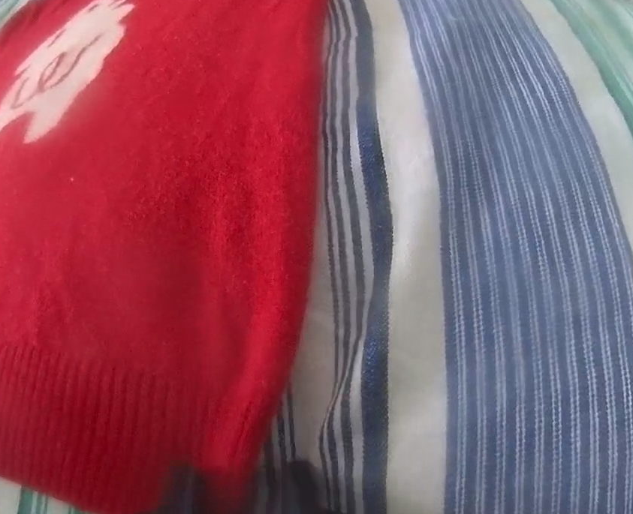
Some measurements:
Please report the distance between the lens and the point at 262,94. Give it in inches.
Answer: 5.8 in.
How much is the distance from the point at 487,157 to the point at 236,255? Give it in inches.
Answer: 2.9 in.
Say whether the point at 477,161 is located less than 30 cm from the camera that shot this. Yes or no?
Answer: Yes.
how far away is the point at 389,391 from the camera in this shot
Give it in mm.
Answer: 97 mm.
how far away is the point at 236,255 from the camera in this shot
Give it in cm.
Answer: 11.8 cm.
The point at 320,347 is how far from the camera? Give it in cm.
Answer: 10.6 cm.
